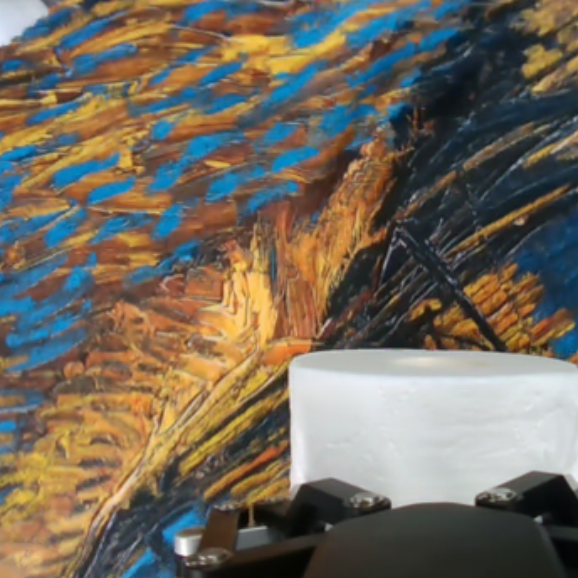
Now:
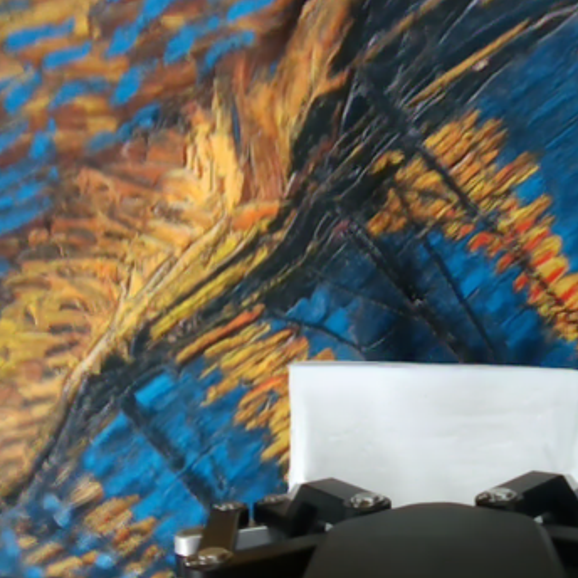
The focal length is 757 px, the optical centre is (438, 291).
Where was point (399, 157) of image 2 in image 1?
[436, 304]
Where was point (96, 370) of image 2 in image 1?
[125, 505]
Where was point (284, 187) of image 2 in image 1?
[318, 329]
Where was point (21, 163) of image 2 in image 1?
[55, 296]
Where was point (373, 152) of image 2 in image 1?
[412, 299]
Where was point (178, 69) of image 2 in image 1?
[219, 209]
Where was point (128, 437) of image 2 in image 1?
[155, 575]
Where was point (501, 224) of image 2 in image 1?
hidden
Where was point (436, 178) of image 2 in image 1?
[473, 326]
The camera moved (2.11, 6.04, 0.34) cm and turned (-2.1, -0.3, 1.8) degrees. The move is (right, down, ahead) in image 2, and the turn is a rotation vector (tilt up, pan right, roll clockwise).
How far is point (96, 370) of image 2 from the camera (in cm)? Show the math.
In image 1: (125, 505)
Lens distortion: small
Without the rotation = (125, 505) rotated by (2.1, 0.3, -1.8) degrees = (139, 484)
Shift in y = 484 − 370 = 114 px
Pixels from centre = 484 − 291 = 193 px
Depth = (focal length × move down − pixels from centre × move ahead) / shift = (757 × 6.04 − 193 × 0.34) / 114 = (4572.28 − 65.62) / 114 = 4506.66 / 114 = 39.5 cm
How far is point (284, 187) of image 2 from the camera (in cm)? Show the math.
In image 1: (318, 329)
Lens distortion: small
Without the rotation = (318, 329) rotated by (2.1, 0.3, -1.8) degrees = (323, 305)
Shift in y = 305 − 187 = 118 px
Pixels from centre = 305 − 291 = 14 px
Depth = (focal length × move down − pixels from centre × move ahead) / shift = (757 × 6.04 − 14 × 0.34) / 118 = (4572.28 − 4.76) / 118 = 4567.52 / 118 = 38.7 cm
